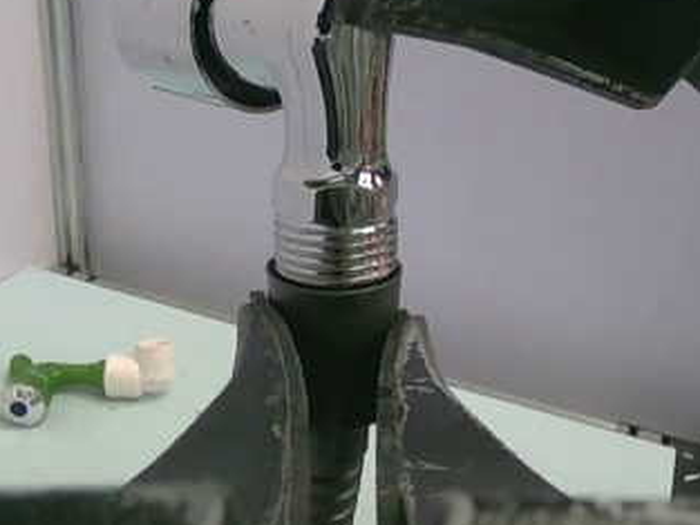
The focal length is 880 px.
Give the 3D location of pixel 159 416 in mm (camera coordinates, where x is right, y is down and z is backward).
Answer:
(-164, 133, -762)

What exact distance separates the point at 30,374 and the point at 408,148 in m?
0.396

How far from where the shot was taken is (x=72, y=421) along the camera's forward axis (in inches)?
29.42

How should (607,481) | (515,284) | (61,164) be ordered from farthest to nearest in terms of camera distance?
(61,164) > (515,284) > (607,481)

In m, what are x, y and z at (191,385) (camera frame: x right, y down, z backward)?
(-0.145, 0.112, -0.805)

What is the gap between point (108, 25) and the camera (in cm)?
90.4

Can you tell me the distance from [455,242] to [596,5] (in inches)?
27.45

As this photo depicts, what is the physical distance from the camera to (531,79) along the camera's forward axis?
76.4 centimetres

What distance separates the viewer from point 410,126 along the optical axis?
0.825 meters

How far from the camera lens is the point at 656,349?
82.3cm

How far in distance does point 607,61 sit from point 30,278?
2.885 ft

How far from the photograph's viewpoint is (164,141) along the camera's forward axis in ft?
3.073

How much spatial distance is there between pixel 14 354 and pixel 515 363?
48.5 cm

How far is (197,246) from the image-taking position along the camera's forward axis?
97.5 centimetres

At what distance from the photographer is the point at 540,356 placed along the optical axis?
87.0 centimetres

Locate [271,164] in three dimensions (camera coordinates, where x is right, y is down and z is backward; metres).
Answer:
(-0.081, -0.102, -0.900)

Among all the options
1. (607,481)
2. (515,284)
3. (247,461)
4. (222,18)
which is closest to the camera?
(247,461)

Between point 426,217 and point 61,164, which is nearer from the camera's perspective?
point 426,217

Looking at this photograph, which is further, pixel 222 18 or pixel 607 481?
pixel 607 481

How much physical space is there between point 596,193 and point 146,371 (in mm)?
430

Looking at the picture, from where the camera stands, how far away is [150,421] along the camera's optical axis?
758 mm

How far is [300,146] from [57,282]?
0.876 m

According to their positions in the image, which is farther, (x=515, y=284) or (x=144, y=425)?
(x=515, y=284)
